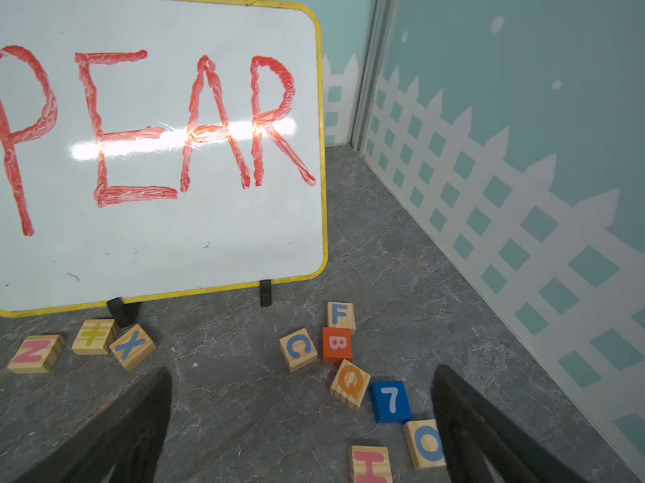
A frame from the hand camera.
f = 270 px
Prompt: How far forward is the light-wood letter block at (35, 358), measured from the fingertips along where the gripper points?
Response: 114 millimeters.

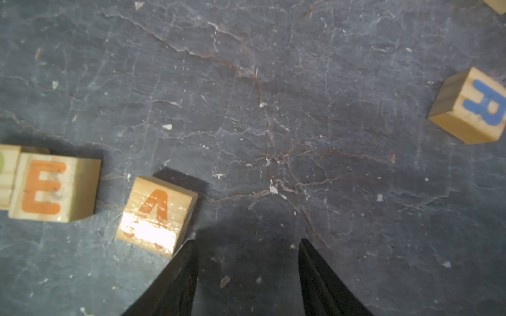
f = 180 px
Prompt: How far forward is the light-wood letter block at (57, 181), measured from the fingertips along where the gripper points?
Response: 8 millimeters.

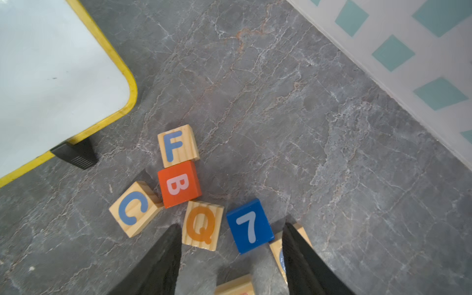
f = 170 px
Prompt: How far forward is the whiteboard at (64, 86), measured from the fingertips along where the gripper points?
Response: 63 millimeters.

